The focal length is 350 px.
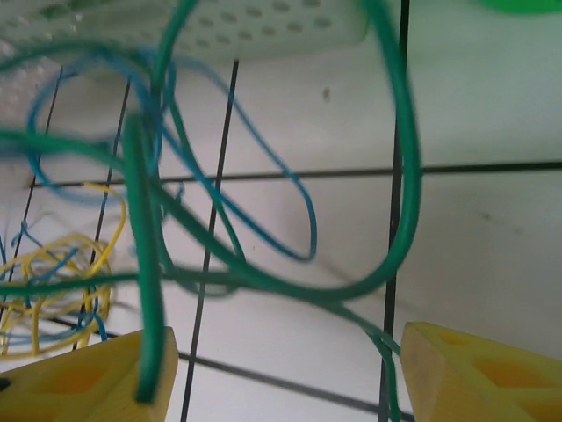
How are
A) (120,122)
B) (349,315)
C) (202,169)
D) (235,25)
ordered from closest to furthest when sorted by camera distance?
1. (349,315)
2. (235,25)
3. (202,169)
4. (120,122)

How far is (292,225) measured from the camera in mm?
174

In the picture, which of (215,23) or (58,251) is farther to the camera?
(58,251)

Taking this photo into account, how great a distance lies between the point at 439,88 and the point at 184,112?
0.500 feet

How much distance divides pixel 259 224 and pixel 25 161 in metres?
0.23

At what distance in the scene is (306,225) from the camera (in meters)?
0.17

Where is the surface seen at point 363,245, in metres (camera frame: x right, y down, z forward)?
(0.037, 0.014, 0.155)

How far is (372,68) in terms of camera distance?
0.17 metres

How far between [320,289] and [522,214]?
0.09m

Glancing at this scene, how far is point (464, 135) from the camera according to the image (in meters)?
0.14

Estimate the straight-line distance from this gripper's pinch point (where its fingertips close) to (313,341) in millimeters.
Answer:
69

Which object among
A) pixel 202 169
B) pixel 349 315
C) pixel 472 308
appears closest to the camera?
pixel 472 308

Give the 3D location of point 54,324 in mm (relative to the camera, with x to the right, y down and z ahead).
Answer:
(-160, 78, 242)

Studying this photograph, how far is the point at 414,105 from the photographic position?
0.15 meters

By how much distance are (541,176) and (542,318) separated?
0.172 ft

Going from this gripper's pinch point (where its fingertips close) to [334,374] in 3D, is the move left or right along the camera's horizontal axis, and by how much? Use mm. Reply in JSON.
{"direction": "right", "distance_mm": 21}

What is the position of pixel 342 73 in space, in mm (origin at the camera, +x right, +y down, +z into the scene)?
(32, -73, 178)

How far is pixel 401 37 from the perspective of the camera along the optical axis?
167 millimetres

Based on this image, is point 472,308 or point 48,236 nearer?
point 472,308

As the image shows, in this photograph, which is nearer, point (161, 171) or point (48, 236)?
point (161, 171)

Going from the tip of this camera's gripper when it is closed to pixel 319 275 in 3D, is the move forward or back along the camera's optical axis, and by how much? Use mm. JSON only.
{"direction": "forward", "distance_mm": 69}

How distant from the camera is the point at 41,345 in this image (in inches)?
9.54

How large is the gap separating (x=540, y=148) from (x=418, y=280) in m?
0.07

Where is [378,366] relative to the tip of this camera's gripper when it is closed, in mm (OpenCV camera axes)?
(38, 28, 49)

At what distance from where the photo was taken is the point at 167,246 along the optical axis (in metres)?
0.21

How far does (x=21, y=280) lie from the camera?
0.27 meters

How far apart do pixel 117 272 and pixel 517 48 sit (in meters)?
0.23
